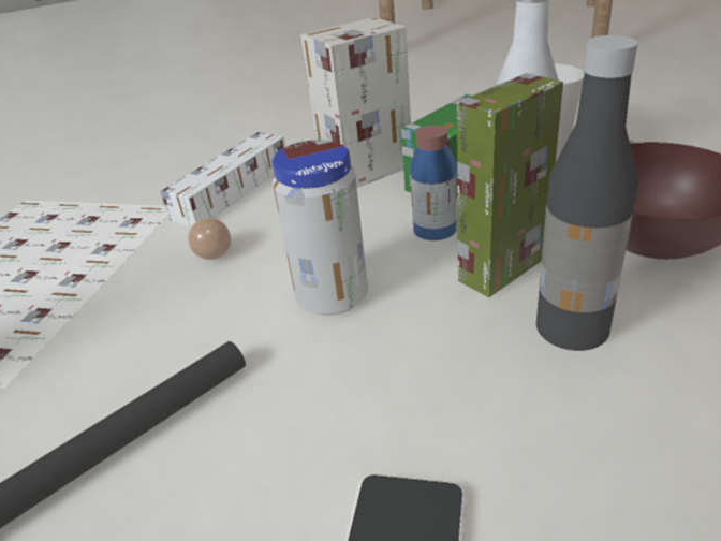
Input: How far would I have to move to get from the spot at pixel (385, 526) to the bowl at (688, 195) in a straight line?
(A) 840 mm
(B) 463 mm
Output: B
Input: For the box at (222, 179) and the jar at (321, 224), whose distance to the camera is larger?
(A) the jar
(B) the box
Output: B
Input: Need depth of the spot at pixel (445, 207) from the camera.
(A) 1000 mm
(B) 607 mm
(C) 369 mm
(D) 224 mm
Output: B
Input: What depth does the camera see the bowl at (688, 195) at?
(A) 608 mm
(B) 346 mm
(C) 196 mm
Output: A
Input: The spot at pixel (153, 400) or the spot at pixel (400, 536): which one is farther away from the camera?
(A) the spot at pixel (153, 400)
(B) the spot at pixel (400, 536)
Output: A
Input: What's nearer the camera in this picture, the spot at pixel (192, 279) or the spot at pixel (385, 526)?
(A) the spot at pixel (385, 526)
(B) the spot at pixel (192, 279)
Output: A
Input: If I'm looking through this camera, how far away is the spot at pixel (534, 247)?
(A) 560 mm
(B) 389 mm
Output: A
Input: How far is the spot at pixel (148, 275) from me, looking through this camera?
(A) 364 mm
(B) 626 mm
Output: B
